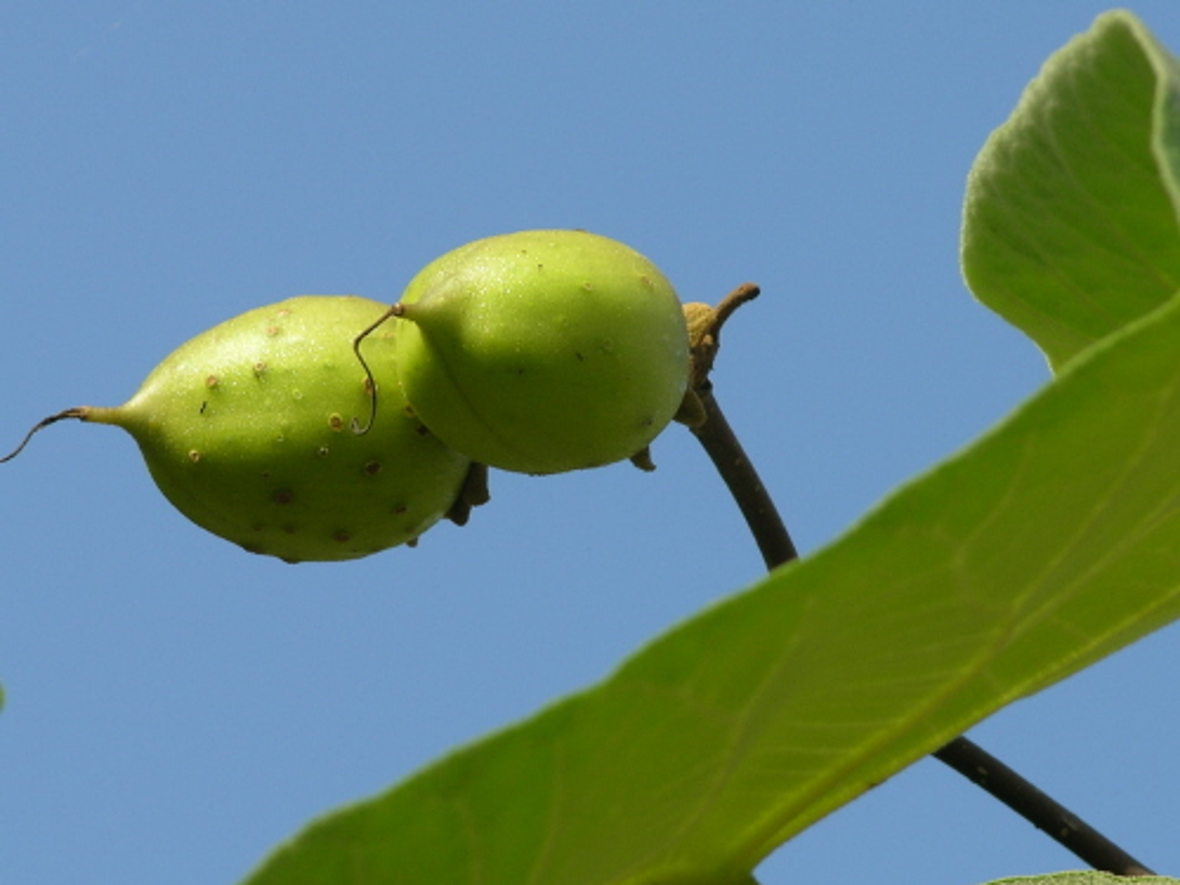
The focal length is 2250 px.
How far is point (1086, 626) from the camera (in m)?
0.135
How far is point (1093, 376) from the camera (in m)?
0.116
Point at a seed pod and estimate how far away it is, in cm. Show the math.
Position in the image: (291, 433)
Edges: (79, 409), (456, 489)
Apparent size = √((456 - 79)² + (489 - 409)²) = 385 px
Real size ≈ 3.4 cm
Depth = focal length · real size / apparent size = 2250 · 3.4 / 385 = 19.9 cm
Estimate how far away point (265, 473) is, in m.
0.195
